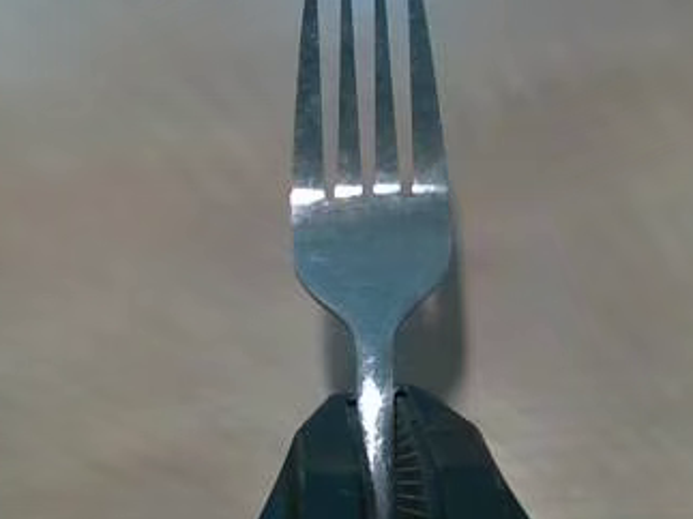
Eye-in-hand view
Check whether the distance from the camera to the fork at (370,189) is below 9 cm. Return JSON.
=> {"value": false}
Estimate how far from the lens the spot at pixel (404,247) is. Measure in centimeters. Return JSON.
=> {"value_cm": 11.6}
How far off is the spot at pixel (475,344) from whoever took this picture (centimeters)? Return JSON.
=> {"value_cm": 13.7}
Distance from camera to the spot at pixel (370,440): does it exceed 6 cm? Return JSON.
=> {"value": true}
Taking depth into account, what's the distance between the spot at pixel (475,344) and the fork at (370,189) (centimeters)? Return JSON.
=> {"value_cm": 3.1}
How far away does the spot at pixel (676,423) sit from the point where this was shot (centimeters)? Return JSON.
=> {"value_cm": 13.0}
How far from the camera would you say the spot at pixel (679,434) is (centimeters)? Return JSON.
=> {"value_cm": 12.9}
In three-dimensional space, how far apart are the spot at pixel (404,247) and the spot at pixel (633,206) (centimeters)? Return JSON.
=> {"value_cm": 5.2}
